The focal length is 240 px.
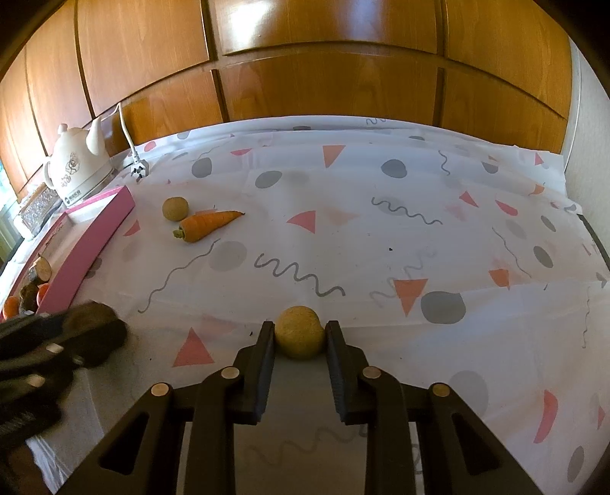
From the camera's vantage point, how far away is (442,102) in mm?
276

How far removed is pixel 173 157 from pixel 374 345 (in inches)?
16.96

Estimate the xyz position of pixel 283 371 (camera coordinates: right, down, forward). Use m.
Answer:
(-0.008, 0.054, 0.111)

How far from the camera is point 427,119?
309 millimetres

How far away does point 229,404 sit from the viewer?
2.57 inches

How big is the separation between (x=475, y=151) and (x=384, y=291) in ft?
1.143

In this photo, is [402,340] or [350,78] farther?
[350,78]

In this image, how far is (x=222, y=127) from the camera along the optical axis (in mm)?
351

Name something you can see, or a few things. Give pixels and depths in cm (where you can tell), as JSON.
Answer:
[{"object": "white electric kettle", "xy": [78, 168]}, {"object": "carrot", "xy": [208, 225], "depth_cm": 18.7}, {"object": "small yellow round fruit", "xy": [300, 337], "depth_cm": 10.7}]

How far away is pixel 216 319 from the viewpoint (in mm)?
133

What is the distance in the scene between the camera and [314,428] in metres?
0.090

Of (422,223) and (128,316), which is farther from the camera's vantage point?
(422,223)

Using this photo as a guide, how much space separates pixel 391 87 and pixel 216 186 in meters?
0.324

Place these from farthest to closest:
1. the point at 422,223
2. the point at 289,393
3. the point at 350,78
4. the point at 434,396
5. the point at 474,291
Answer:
the point at 350,78
the point at 422,223
the point at 474,291
the point at 289,393
the point at 434,396

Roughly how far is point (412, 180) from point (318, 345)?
20.8 cm

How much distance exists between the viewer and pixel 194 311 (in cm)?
13.7

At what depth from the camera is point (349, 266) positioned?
15.5 cm

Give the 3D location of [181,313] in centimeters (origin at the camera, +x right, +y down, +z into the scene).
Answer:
(-7.7, 3.2, 13.6)
